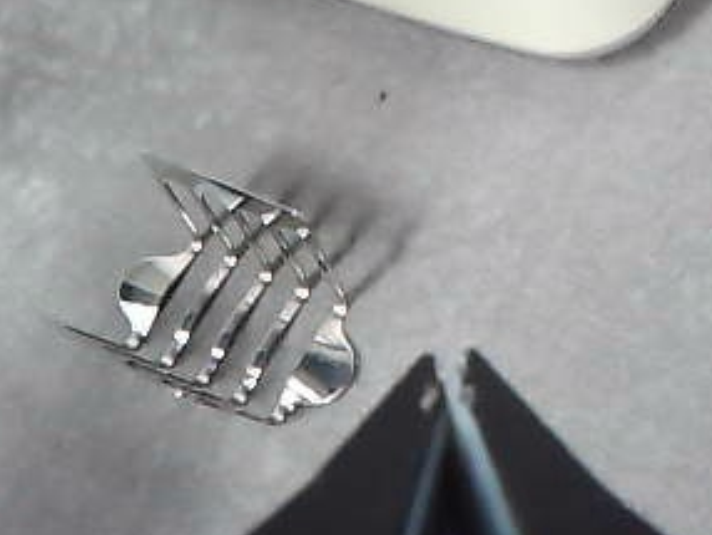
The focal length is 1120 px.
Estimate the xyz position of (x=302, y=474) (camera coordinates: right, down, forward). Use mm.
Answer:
(-19, 76, 427)

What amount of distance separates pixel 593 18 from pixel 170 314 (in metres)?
0.21

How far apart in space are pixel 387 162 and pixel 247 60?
0.09 metres

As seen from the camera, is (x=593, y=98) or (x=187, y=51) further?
(x=187, y=51)

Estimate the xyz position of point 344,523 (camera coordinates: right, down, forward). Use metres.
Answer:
(-0.001, 0.020, 0.092)

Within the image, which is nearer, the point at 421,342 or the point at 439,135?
the point at 421,342

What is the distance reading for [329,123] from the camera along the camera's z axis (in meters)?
0.48

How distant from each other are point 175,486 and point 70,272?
0.11 m

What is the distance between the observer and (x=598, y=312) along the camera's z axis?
1.347 feet

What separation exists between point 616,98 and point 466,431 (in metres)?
0.35

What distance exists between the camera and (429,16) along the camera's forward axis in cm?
45.7

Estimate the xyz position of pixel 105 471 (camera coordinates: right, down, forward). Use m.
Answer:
(-0.096, 0.078, 0.455)

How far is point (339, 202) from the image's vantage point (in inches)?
18.35

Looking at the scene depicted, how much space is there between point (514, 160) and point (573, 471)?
354mm

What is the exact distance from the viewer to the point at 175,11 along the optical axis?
1.762ft

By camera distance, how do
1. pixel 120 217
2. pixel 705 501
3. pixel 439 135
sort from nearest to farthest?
pixel 705 501 < pixel 439 135 < pixel 120 217

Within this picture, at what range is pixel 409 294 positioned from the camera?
1.442ft

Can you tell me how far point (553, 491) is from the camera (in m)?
0.10

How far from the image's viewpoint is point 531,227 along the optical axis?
433mm

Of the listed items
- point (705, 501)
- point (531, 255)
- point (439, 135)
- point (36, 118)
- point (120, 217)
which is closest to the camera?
point (705, 501)

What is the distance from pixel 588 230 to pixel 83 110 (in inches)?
9.74

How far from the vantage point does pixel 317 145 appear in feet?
1.58

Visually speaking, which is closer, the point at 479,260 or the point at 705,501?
the point at 705,501
